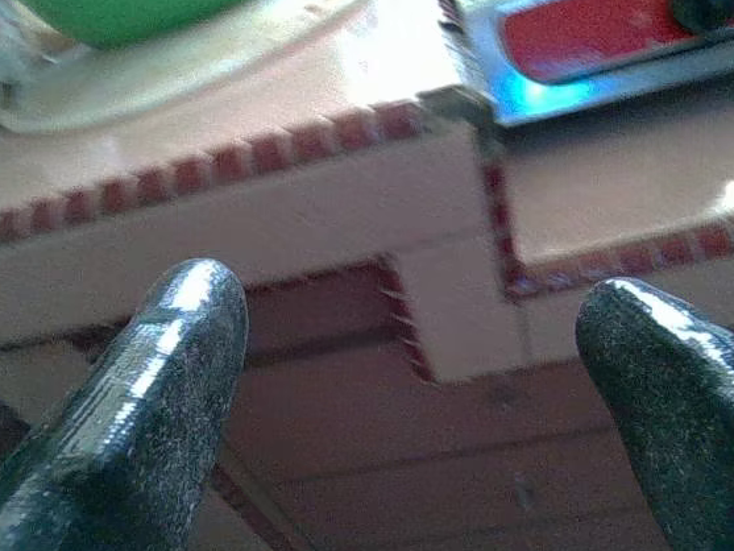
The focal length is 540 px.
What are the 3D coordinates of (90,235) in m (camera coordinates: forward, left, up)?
(0.261, 0.134, 0.019)

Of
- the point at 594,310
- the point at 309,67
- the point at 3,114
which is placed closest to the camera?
the point at 594,310

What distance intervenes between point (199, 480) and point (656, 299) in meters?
0.076

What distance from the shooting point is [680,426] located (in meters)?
0.071

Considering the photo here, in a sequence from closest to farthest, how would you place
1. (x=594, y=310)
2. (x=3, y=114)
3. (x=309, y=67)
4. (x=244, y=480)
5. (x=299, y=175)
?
(x=594, y=310), (x=299, y=175), (x=309, y=67), (x=3, y=114), (x=244, y=480)

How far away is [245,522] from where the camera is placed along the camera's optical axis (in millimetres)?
524

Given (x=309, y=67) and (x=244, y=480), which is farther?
(x=244, y=480)

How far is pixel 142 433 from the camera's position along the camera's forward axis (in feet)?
0.203

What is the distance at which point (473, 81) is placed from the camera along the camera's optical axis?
239 millimetres

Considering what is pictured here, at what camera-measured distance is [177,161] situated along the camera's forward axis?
0.253m

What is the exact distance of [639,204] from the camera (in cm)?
30.1

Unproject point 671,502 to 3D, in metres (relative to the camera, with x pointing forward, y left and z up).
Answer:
(0.074, -0.043, -0.032)

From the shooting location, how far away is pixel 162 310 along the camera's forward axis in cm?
8.0

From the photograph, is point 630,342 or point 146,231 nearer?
point 630,342

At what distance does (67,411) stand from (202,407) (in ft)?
0.065

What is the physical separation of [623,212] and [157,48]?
350 millimetres

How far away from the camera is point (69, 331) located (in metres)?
0.311

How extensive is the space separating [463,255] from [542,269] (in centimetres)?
5.1

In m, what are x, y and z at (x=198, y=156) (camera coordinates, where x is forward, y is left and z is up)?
(0.250, 0.078, 0.055)

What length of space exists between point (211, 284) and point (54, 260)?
0.224 meters

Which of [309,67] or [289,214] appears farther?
[309,67]

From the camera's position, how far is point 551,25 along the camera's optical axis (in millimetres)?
332

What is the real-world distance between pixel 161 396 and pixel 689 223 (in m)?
0.293
